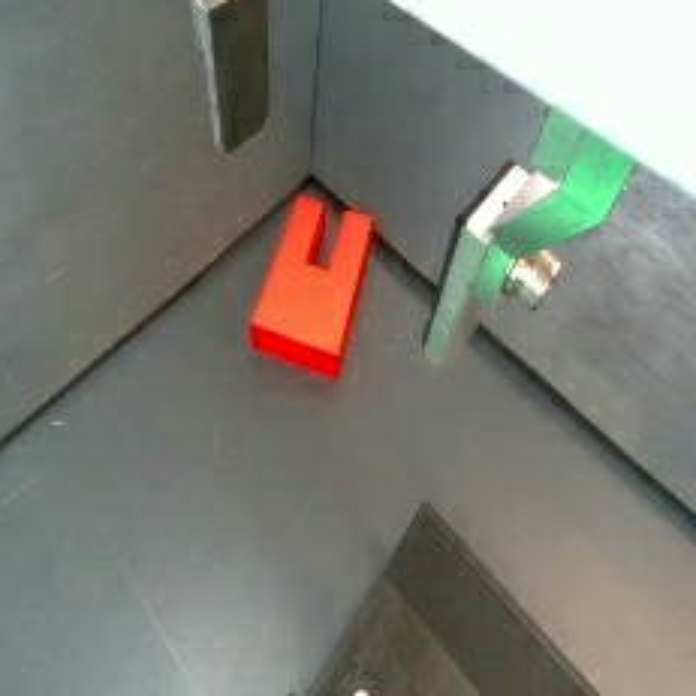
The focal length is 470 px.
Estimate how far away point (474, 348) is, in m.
0.338
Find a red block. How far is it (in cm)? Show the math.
Pixel: (302, 314)
Edges: (270, 271), (356, 298)
Apparent size = sqrt((356 - 270)^2 + (298 - 271)^2) = 90 px
Physical size ≈ 6.3 cm
Depth = focal length * physical size / apparent size = 470 * 6.3 / 90 = 32.9 cm
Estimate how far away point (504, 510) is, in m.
0.285
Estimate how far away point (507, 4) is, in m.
0.070
